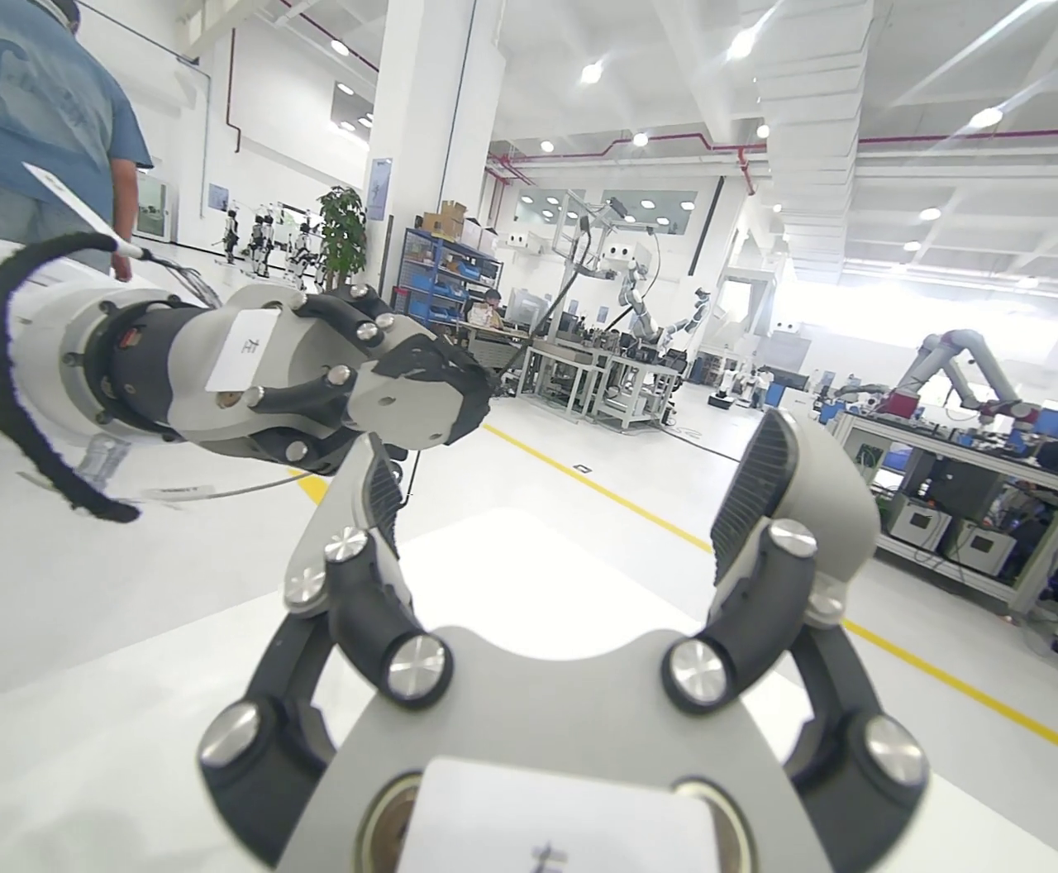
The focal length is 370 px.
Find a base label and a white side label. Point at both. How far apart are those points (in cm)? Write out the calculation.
Base label: pixel (545, 813), depth ≈ 4.2 cm
White side label: pixel (240, 351), depth ≈ 15.1 cm
Gap in the image plane ≈ 14.7 cm
Depth gap = 15.1 - 4.2 = 10.9 cm
Distance = sqrt(gap in the image plane^2 + depth gap^2) = sqrt(14.7^2 + 10.9^2) = 18.3 cm
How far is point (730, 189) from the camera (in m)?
5.532
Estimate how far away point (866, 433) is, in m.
2.348
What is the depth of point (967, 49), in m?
3.121
